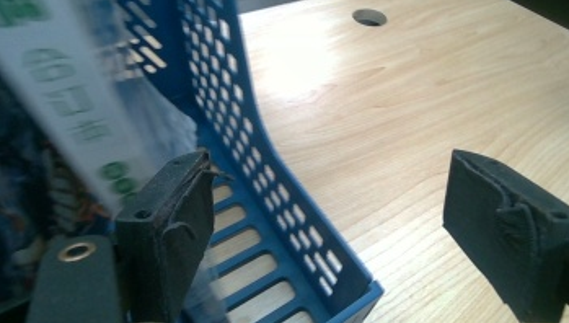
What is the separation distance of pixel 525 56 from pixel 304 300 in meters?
0.441

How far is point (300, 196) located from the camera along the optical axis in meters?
0.195

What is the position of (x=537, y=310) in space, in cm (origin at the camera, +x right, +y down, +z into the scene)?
(5.0, 3.0, 6.9)

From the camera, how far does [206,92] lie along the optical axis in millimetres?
290

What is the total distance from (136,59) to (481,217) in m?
0.286

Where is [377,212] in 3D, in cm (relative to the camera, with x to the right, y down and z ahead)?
(7.6, 4.2, 28.8)

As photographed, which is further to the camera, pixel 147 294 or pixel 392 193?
pixel 392 193

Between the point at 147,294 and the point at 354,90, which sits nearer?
the point at 147,294

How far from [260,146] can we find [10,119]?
0.468 ft

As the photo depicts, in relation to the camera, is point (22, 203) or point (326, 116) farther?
point (326, 116)

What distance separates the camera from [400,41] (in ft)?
1.506

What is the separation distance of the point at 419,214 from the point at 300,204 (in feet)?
0.452

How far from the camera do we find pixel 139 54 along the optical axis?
0.952 ft

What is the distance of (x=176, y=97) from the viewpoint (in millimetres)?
334

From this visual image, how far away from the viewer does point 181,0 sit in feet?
0.836

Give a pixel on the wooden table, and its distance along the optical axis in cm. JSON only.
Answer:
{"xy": [436, 97], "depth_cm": 38.8}

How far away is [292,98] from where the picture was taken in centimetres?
37.6

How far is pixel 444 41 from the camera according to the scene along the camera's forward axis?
0.465 m
